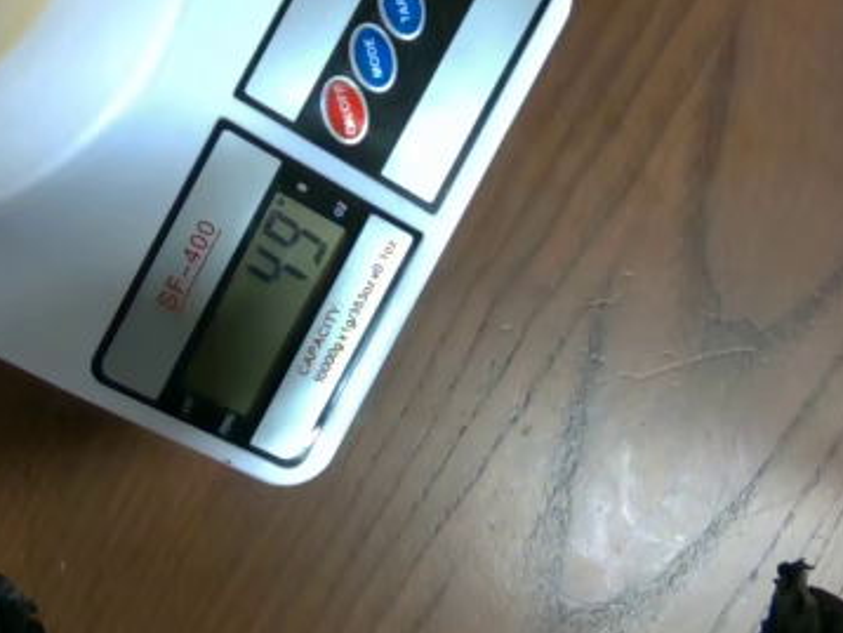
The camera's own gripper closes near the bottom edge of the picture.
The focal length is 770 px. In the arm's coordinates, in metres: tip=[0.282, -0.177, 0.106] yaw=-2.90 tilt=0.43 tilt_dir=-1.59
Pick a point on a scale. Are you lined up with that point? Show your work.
Scale: at (194, 276)
Spot straight below the gripper: (352, 465)
Gap right in the image ≈ -0.039 m
Gap up in the image ≈ 0.050 m
Image right, in the arm's axes = (cos(yaw), sin(yaw)) = (cos(-2.90), sin(-2.90)) = (-0.971, -0.239)
Image up, in the arm's axes = (-sin(yaw), cos(yaw)) = (0.239, -0.971)
Move = gap right × image right + gap up × image up = -0.039 × (-0.971, -0.239) + 0.050 × (0.239, -0.971) = (0.050, -0.039) m
Target = tip + move = (0.282, -0.177) + (0.050, -0.039) = (0.332, -0.216) m
Length of the move = √(0.050² + (-0.039)²) = 0.063 m
Lined up (within 0.02 m)? 0.063 ≥ 0.02, so no
